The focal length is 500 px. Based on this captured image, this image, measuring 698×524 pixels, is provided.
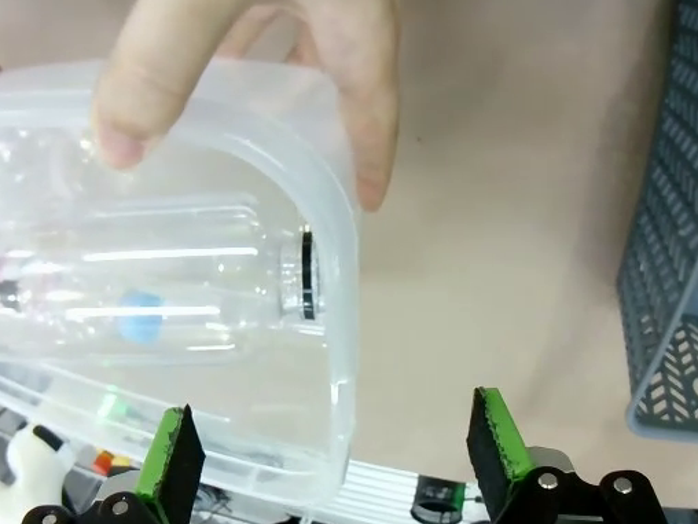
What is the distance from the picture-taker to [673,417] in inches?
9.92

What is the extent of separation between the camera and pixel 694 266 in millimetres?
197

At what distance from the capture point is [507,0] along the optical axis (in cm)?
26.0

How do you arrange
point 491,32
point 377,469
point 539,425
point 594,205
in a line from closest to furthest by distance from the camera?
point 491,32 < point 594,205 < point 539,425 < point 377,469

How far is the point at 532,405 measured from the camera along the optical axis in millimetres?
435

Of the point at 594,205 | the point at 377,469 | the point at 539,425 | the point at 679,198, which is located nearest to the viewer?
the point at 679,198

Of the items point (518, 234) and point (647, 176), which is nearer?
point (647, 176)

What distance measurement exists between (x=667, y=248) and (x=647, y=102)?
97mm

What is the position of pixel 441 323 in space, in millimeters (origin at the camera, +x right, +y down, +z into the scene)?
(77, 50, 407)

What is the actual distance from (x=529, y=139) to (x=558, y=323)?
0.156m

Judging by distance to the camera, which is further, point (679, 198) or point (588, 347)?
point (588, 347)

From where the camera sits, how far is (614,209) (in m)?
0.315

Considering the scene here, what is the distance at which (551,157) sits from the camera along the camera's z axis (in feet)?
1.012

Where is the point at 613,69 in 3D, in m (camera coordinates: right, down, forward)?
(0.164, -0.121, 0.265)

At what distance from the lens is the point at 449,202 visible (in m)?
0.346

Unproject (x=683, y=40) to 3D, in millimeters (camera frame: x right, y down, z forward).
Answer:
(195, -131, 223)

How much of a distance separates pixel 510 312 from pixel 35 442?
0.721 meters

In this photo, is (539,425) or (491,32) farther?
(539,425)

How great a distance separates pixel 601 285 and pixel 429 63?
0.677 feet

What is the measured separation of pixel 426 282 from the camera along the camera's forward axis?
38.9 cm

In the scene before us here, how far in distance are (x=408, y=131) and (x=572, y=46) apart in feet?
0.400

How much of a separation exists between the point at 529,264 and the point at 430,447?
0.250 meters

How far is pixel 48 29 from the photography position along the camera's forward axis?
0.328 m
